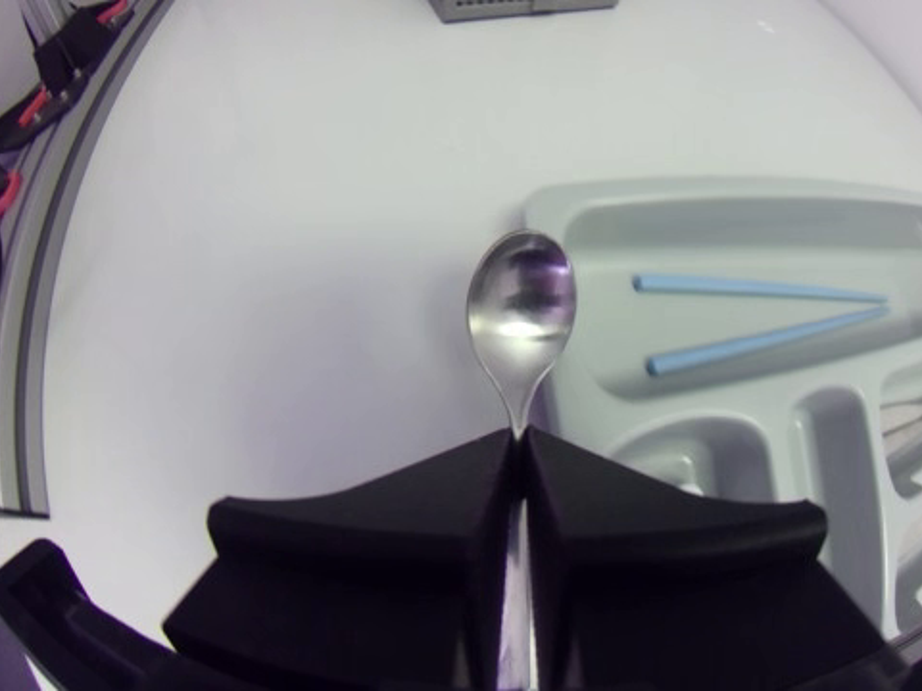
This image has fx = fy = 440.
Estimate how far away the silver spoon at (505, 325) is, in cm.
10.8
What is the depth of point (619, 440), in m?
0.13
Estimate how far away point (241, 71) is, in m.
0.22
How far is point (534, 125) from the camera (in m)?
0.21
